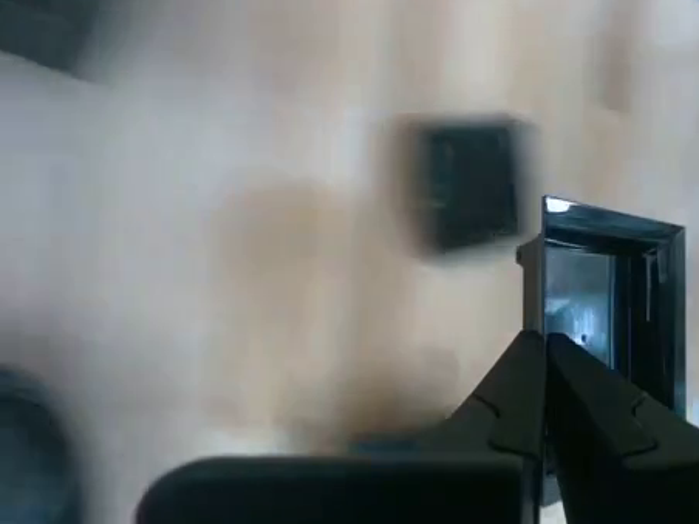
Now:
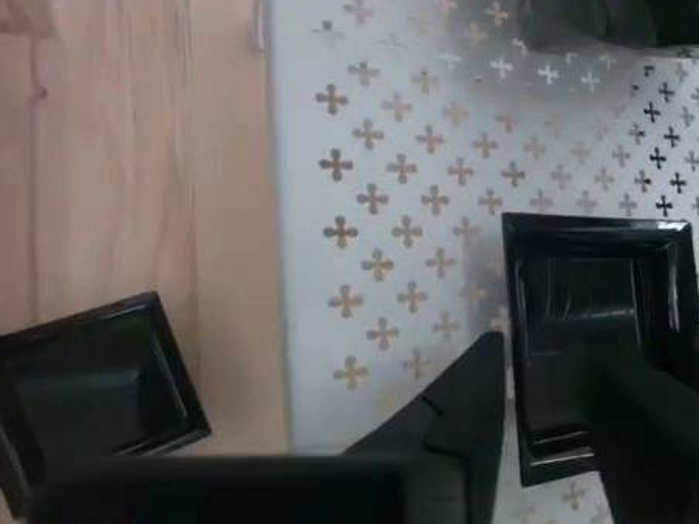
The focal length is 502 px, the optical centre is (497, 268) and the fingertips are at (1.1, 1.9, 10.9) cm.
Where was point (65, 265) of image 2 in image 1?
[457, 72]
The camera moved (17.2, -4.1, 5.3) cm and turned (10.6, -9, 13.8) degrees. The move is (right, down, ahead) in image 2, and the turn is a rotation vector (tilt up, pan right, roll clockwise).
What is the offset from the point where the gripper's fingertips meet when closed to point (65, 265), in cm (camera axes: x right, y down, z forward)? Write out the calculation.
In image 1: (457, 72)
Lens distortion: small
Without the rotation = (457, 72) rotated by (-10.6, 9, -13.8) degrees = (503, 178)
Shift in x = 503 - 65 = 438 px
Pixels from centre = 503 - 497 = 6 px
Depth = (focal length * move right - pixels from centre * move ahead) / shift = (502 * 17.2 - 6 * 5.3) / 438 = (8634.4 - 31.8) / 438 = 8602.6 / 438 = 19.6 cm
Right of the camera ~ -17.1 cm
Down from the camera ~ -0.1 cm
From the fingertips = (right, down, depth) - fingertips = (-17.1, -0.1, 19.6) - (1.1, 1.9, 10.9) = (-18.2, -2.0, 8.7) cm
Between the fingers? no
